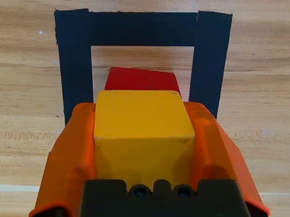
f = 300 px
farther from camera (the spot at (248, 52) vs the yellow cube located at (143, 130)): The spot at (248, 52)
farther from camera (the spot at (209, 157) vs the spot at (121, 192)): The spot at (209, 157)
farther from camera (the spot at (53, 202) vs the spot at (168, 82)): The spot at (168, 82)
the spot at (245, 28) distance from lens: 18 cm
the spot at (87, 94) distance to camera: 19 cm
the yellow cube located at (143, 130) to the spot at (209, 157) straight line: 3 cm
